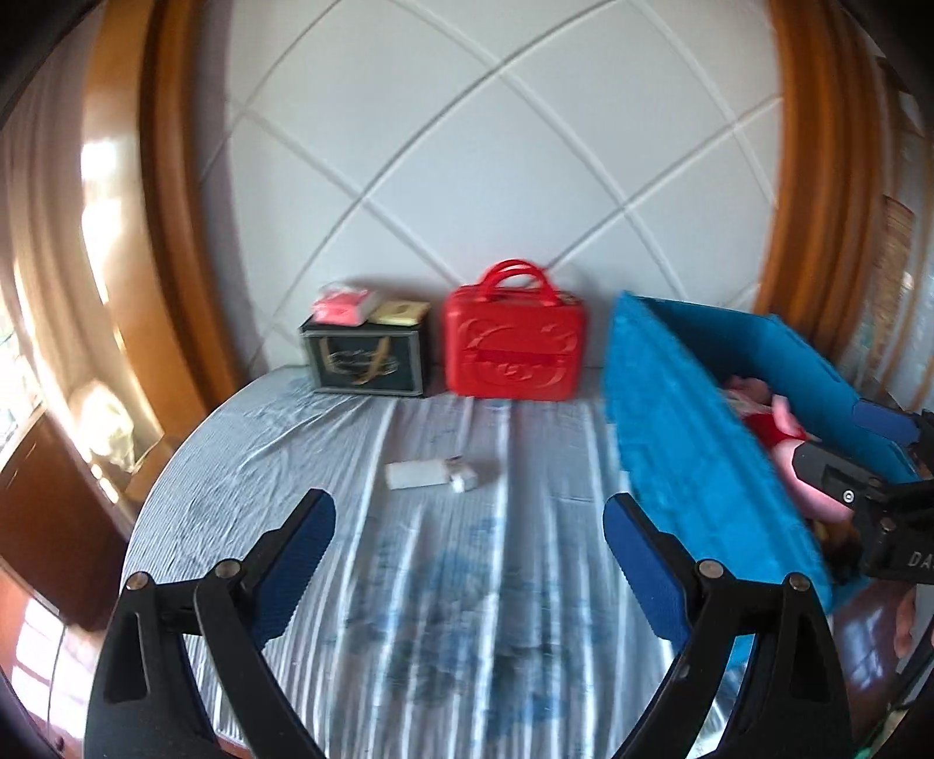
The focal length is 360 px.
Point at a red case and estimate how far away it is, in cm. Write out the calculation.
Pixel: (513, 344)
Endpoints: (445, 325), (585, 333)
Size in the image = √((585 - 445)² + (333 - 325)²) = 140 px
Physical size ≈ 27.7 cm
Distance = focal length · physical size / size in the image = 360 · 27.7 / 140 = 71.2 cm
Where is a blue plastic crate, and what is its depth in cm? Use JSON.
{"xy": [708, 486], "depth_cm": 30.0}
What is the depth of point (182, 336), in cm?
72.6
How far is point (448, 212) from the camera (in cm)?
70.8
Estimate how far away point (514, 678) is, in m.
0.338
